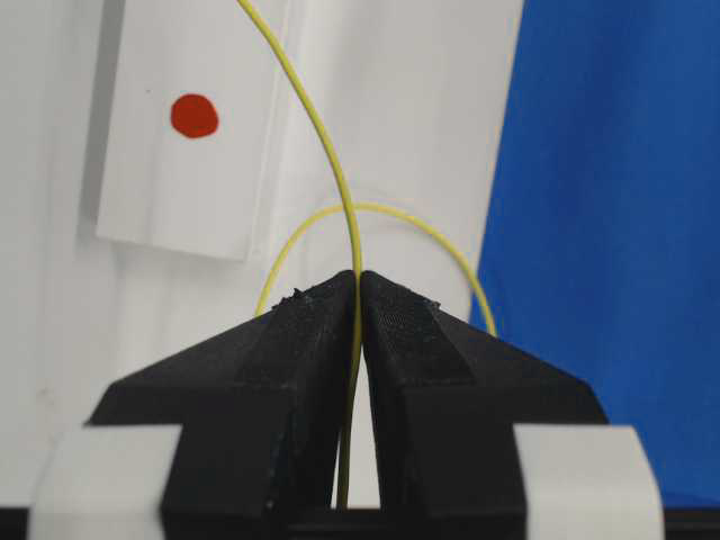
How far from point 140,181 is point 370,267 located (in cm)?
9.0

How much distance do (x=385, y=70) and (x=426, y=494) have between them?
0.225 m

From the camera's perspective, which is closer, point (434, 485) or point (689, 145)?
point (434, 485)

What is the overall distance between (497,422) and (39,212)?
0.236 m

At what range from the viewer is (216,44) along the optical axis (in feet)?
0.799

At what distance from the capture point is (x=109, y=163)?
0.249 metres

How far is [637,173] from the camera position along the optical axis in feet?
0.925

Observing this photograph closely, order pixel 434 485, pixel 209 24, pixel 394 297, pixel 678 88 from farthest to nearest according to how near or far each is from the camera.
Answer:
pixel 678 88 → pixel 209 24 → pixel 394 297 → pixel 434 485

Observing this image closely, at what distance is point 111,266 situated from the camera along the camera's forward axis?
0.885 feet

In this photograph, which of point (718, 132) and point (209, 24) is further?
point (718, 132)

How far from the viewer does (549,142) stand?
0.279 meters

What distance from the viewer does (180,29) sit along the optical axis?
0.242 meters

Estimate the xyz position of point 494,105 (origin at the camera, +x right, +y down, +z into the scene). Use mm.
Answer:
(56, -61, 274)

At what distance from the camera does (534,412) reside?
0.075 metres

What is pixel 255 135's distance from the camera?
25.0 cm

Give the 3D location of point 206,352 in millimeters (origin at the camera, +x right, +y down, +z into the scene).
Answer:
(-18, 11, 94)

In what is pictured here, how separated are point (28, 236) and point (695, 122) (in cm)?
26.1

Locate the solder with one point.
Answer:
[331, 155]
